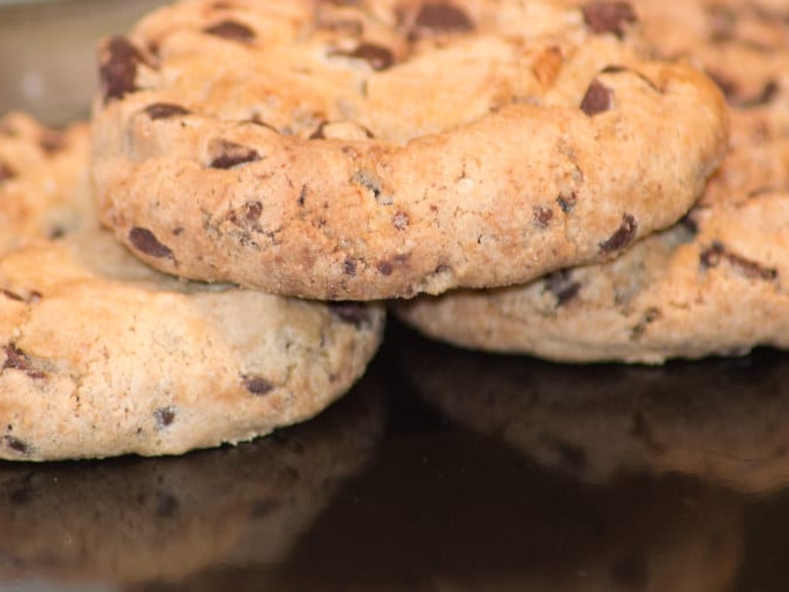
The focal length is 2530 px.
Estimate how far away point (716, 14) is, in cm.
30.6
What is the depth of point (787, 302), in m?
0.248
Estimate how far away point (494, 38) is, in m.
0.252
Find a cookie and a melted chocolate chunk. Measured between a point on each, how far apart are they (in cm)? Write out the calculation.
Cookie: at (391, 136), depth: about 24.1 cm
Melted chocolate chunk: at (736, 262), depth: about 24.7 cm
Gap across the image: about 3.6 cm
Depth gap = 24.7 - 24.1 = 0.6 cm
Straight-line distance = sqrt(gap across the image^2 + depth gap^2) = sqrt(3.6^2 + 0.6^2) = 3.6 cm
